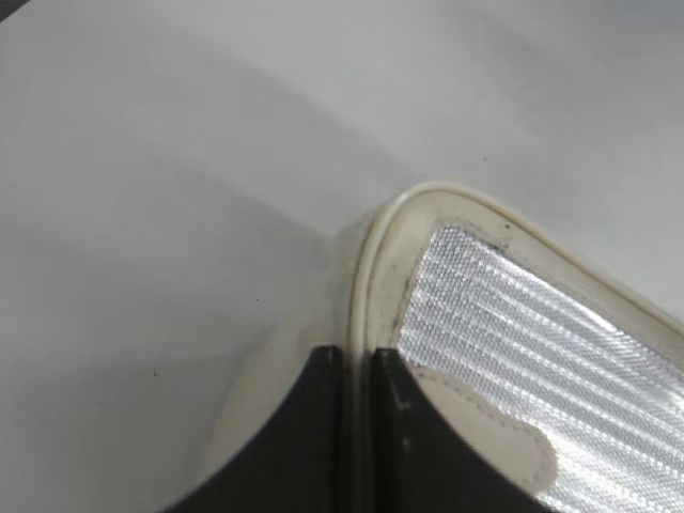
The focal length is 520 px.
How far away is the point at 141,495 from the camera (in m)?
0.20

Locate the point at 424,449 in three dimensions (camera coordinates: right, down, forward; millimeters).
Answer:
(12, 31, 77)

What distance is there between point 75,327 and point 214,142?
0.380 ft

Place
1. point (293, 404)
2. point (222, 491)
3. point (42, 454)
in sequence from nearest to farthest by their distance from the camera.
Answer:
point (222, 491), point (293, 404), point (42, 454)

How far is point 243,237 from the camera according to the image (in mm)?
262

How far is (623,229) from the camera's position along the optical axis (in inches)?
13.90

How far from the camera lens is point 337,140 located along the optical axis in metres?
0.31

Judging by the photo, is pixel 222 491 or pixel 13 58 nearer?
pixel 222 491

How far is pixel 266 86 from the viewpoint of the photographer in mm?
309

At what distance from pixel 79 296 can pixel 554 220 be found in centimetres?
27.2

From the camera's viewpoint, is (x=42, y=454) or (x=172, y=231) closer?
(x=42, y=454)

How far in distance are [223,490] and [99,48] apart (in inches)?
10.95

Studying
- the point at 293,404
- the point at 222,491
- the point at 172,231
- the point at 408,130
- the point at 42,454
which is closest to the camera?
the point at 222,491

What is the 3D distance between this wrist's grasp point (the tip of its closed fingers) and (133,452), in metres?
0.13

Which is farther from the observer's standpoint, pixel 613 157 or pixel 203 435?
pixel 613 157

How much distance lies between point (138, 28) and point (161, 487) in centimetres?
23.7

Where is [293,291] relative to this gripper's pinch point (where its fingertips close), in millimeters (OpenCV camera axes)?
(-26, -6, 137)

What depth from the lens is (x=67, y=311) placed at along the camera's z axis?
0.721 feet

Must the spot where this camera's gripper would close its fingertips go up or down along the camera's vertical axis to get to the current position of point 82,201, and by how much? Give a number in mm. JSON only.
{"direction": "up", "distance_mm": 49}

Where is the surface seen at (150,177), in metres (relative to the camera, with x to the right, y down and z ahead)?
(-0.094, -0.030, 0.259)

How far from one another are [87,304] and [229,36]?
0.18 m

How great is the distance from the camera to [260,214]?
271 mm

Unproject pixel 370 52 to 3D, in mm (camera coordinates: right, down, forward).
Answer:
(19, -123, 349)

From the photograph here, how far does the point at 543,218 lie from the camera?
333mm

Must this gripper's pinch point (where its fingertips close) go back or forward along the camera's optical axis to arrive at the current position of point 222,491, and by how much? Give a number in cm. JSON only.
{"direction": "back", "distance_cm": 5.4}

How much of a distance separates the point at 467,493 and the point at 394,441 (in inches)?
0.61

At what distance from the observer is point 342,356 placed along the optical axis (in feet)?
0.38
